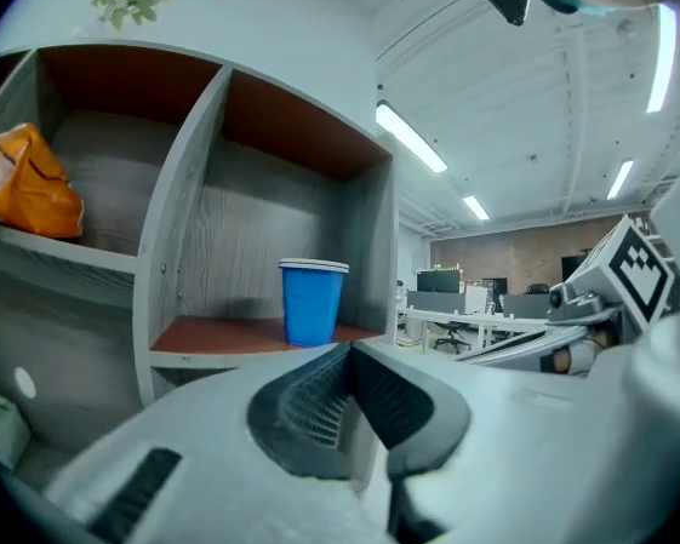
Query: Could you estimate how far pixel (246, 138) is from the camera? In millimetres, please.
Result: 222 mm
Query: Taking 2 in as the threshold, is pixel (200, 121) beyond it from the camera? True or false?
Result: true
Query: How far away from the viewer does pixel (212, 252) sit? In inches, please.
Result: 8.7 in
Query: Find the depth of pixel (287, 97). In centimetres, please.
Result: 15.5 cm
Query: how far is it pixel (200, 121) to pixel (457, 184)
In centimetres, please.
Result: 374.5 cm
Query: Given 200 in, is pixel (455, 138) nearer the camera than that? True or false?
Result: true
